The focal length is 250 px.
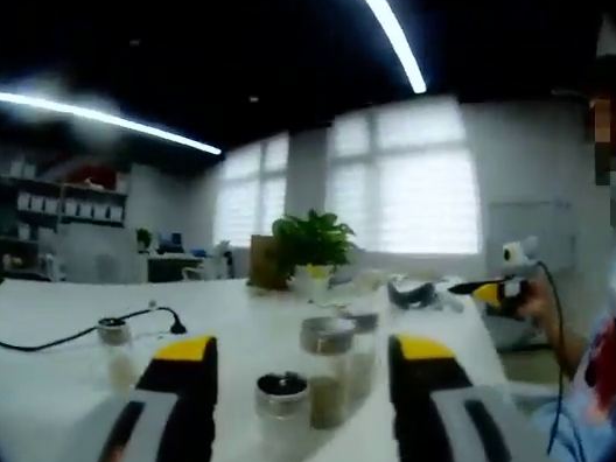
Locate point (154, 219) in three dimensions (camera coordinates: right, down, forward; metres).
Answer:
(-3.256, -0.238, 4.442)

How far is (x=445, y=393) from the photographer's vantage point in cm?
5.9

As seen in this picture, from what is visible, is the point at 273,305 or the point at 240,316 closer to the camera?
the point at 240,316

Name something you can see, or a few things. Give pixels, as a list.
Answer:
- black cable (63, 337)

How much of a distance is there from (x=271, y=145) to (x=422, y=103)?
233.7cm

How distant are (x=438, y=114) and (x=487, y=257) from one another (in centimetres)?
163.7

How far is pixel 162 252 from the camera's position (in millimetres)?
2857

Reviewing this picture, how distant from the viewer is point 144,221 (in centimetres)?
422.1

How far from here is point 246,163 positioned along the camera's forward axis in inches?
155.32

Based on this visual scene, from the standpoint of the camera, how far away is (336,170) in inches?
115.10

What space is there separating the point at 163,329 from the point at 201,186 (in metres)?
4.920

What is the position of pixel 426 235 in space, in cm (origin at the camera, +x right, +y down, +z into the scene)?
(119.0, 4.0, 224.7)

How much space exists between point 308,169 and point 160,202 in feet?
11.624

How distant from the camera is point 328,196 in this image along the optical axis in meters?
2.963

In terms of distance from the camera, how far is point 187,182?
5.226 m

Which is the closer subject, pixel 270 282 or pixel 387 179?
pixel 270 282

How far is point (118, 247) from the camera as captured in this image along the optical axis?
1.052 meters

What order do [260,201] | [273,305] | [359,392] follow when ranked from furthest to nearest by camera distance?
1. [260,201]
2. [273,305]
3. [359,392]
